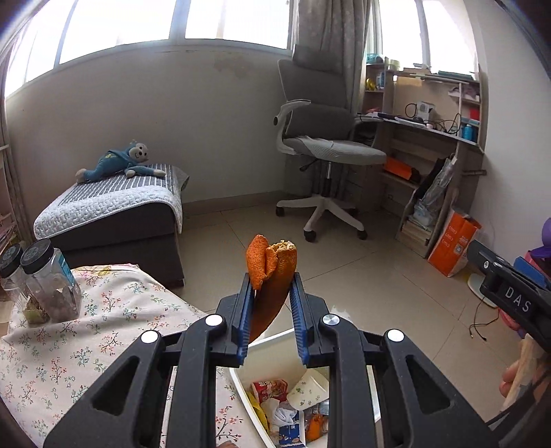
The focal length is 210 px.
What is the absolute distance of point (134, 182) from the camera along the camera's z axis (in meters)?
0.615

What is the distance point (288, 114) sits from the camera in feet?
3.379

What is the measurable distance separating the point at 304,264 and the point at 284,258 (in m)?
0.826

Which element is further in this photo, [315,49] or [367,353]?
[315,49]

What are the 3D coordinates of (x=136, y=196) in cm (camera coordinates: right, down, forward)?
(-39.3, -9.1, 52.4)

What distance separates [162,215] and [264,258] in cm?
55.1

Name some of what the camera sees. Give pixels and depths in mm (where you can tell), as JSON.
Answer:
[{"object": "office chair", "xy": [324, 148], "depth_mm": 841}, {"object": "white trash bin", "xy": [238, 377]}, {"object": "floral cloth", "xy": [72, 348]}, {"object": "plush monkey", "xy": [117, 162], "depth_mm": 691}, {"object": "curled orange peel", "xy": [270, 272], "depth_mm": 106}]

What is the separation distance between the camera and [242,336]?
73 millimetres

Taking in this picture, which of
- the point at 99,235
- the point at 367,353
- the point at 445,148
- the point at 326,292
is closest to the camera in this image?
the point at 367,353

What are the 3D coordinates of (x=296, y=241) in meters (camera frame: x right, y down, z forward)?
(0.127, 0.069, 1.070)

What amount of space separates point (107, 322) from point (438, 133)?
4.524ft

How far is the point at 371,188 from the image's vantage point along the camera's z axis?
4.525ft

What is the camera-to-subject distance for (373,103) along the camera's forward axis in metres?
1.348

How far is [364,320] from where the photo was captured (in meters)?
0.646

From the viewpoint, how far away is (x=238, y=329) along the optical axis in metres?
0.075

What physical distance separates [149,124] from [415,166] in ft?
5.527

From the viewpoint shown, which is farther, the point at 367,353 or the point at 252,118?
the point at 252,118

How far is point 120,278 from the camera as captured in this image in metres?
0.380
